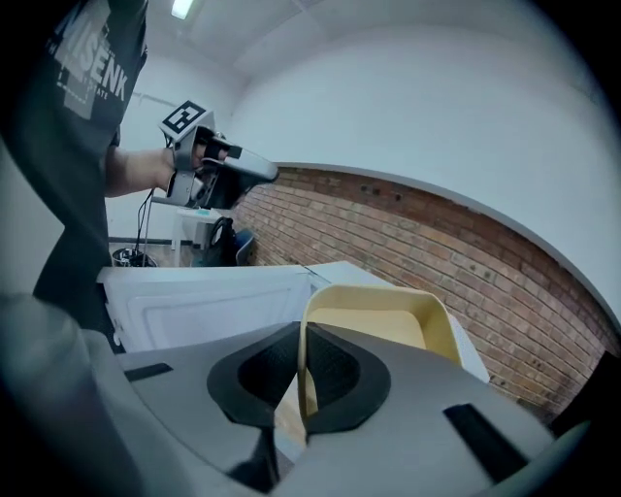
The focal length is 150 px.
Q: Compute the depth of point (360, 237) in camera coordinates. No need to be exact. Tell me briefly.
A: Roughly 0.77m from the viewpoint.
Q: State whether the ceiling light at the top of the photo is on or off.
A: The ceiling light is on.
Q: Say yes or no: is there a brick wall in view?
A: Yes, there is a brick wall on the right.
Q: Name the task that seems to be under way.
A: Handling a container with grippers
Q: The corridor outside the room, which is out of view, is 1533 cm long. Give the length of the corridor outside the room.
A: 1533 cm
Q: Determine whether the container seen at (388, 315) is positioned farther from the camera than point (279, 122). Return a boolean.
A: false
